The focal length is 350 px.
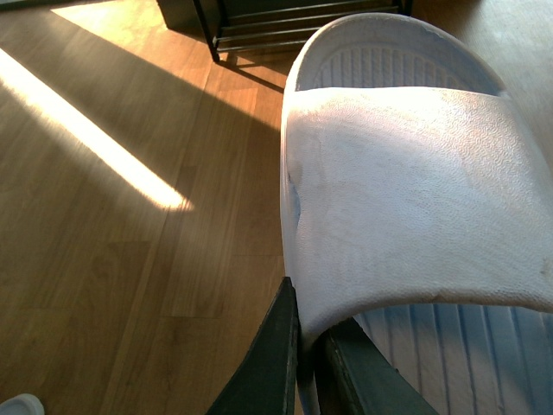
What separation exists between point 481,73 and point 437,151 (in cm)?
7.0

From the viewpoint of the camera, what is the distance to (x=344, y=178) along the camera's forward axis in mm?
89

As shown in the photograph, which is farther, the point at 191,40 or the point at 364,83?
the point at 191,40

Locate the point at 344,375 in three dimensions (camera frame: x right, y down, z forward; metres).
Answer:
(0.012, 0.030, 0.063)

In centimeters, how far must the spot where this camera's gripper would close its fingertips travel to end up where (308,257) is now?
2.3

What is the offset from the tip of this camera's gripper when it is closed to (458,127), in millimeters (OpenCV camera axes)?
(46, -47, 1)

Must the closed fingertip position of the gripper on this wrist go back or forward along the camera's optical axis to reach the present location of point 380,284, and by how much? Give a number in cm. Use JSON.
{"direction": "back", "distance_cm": 3.0}

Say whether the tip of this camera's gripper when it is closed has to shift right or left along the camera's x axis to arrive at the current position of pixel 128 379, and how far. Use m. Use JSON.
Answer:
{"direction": "left", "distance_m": 0.229}

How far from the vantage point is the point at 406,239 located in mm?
76

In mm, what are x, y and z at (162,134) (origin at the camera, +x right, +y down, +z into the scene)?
(-257, -173, 767)

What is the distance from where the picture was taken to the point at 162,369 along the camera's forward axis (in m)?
0.508

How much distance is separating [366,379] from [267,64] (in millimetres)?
895

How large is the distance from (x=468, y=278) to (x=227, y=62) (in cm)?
92.9

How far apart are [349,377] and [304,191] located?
0.046 m

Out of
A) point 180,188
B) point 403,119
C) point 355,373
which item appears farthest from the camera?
point 180,188

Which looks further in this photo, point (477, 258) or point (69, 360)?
point (69, 360)

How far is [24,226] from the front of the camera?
698mm

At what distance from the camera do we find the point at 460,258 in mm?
74

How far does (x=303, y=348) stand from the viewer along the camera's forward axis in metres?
0.077

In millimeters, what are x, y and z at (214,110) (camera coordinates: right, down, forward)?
(-141, -231, 783)

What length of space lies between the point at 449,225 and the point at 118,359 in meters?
0.576

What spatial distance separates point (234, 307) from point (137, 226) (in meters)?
0.259

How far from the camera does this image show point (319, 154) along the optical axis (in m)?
0.097

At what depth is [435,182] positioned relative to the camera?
8.7 cm

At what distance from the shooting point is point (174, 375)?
500mm

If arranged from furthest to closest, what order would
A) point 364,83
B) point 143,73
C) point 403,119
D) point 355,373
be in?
point 143,73
point 364,83
point 403,119
point 355,373

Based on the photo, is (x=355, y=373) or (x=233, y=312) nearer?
(x=355, y=373)
